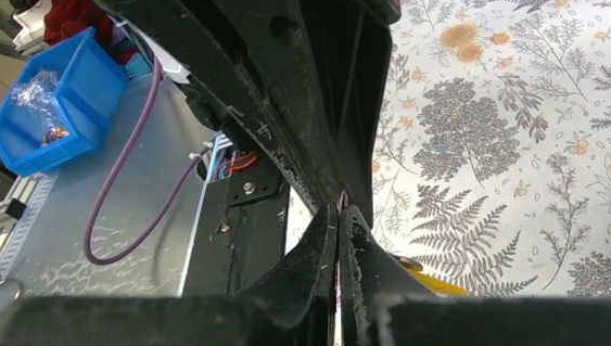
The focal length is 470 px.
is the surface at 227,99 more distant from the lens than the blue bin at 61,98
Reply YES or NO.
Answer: NO
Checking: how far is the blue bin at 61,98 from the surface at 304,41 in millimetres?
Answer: 740 millimetres
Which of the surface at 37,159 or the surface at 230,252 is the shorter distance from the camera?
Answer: The surface at 230,252
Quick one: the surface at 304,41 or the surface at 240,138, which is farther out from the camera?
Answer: The surface at 240,138
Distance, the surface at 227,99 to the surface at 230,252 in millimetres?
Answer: 399 millimetres
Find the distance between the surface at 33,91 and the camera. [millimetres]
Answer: 810 millimetres
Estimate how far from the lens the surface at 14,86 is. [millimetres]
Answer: 839 millimetres
